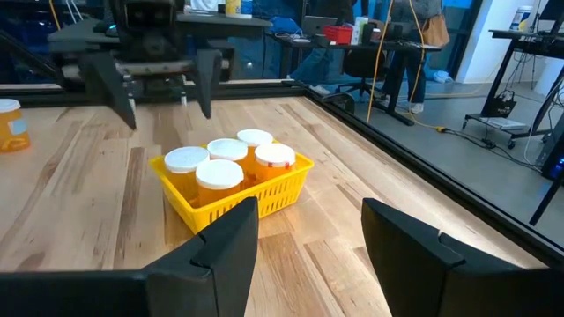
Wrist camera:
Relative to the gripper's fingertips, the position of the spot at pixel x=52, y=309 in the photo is lower.
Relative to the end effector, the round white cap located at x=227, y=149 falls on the left.
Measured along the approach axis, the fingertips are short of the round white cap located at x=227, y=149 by 0.205 m.
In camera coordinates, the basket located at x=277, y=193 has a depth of 0.313 m.
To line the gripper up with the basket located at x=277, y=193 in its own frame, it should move 0.022 m left and 0.089 m down.
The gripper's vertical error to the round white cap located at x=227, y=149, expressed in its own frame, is 0.045 m down.
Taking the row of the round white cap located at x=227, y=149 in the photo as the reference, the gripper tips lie below it.
